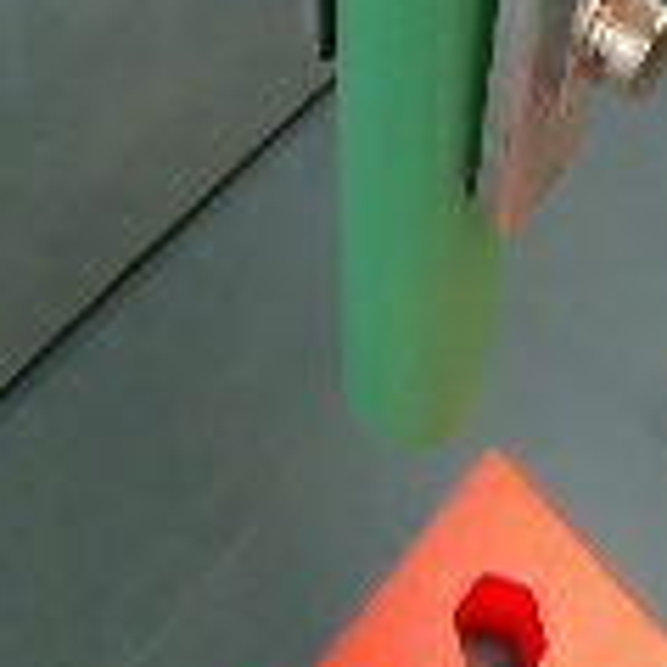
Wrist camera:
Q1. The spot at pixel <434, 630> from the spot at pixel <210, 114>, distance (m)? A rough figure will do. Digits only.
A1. 0.24

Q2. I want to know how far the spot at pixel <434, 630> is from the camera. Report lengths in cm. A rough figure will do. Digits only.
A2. 34

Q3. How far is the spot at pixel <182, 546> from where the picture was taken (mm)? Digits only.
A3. 401

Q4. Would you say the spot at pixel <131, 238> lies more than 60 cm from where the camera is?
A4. No.

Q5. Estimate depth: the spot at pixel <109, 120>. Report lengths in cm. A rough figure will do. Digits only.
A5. 44

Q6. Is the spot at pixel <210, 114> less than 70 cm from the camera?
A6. Yes.

